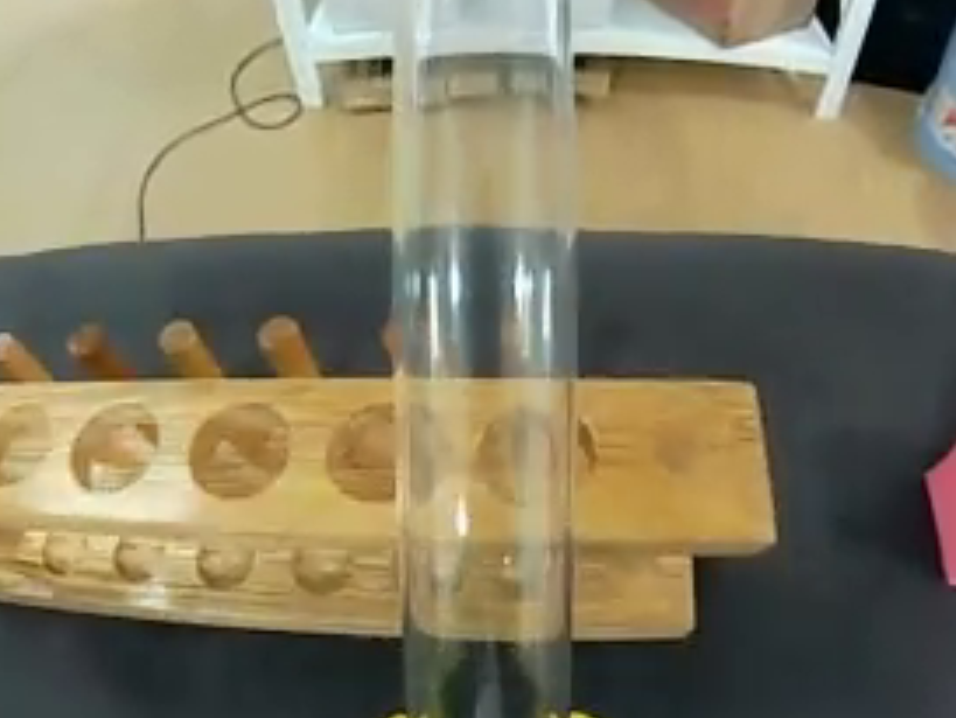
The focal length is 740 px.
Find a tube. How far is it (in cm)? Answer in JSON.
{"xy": [481, 43], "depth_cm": 8.1}
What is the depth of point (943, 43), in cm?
131.5
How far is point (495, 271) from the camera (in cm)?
8.5
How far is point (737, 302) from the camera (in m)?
0.263
